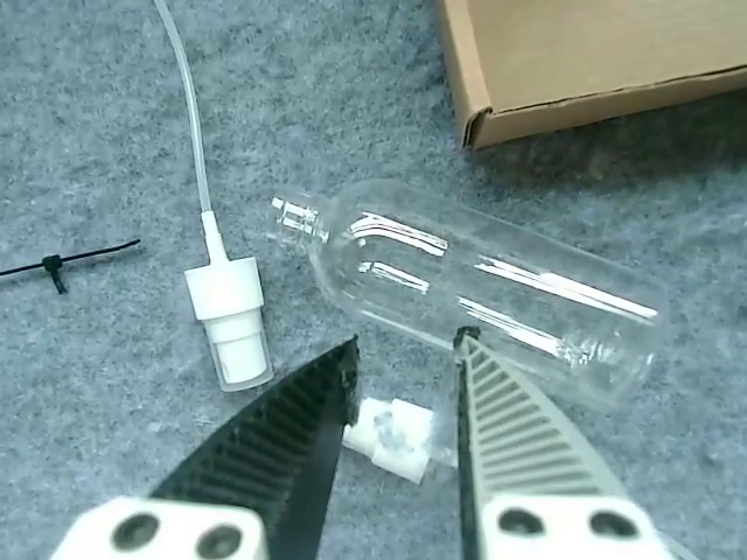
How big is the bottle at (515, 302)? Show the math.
True span ≈ 13.2 cm
Edges: (273, 207), (653, 356)
Span in the image = √((653 - 273)² + (356 - 207)²) = 408 px
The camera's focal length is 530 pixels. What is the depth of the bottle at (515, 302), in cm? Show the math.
Distance = focal length · true span / span in the image = 530 · 13.2 / 408 = 17.1 cm
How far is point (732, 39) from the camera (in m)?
0.157
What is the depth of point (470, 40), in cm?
12.7
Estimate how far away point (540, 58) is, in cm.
16.4
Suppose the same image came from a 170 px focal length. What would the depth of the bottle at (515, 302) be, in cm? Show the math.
Distance = focal length · true span / span in the image = 170 · 13.2 / 408 = 5.5 cm
